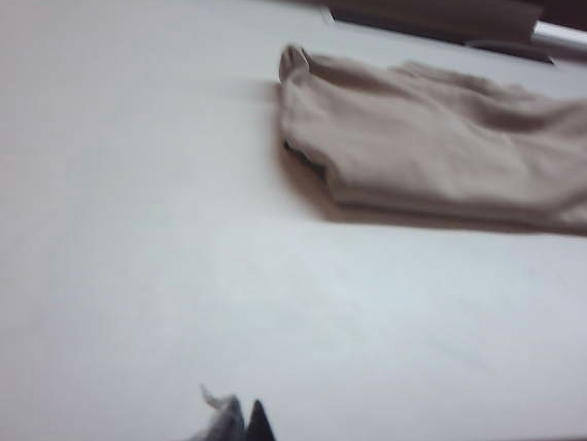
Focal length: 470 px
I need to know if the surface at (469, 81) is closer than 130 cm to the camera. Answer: yes
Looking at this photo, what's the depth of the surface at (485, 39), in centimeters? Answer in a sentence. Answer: The surface at (485, 39) lies at roughly 74.1 cm from the camera.
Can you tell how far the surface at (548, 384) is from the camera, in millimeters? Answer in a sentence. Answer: The estimated depth of the surface at (548, 384) from the camera is 290 mm.
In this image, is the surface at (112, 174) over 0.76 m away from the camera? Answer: no
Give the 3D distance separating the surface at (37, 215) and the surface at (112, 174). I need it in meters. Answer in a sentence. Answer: From the surface at (37, 215) to the surface at (112, 174) it is 0.060 m.
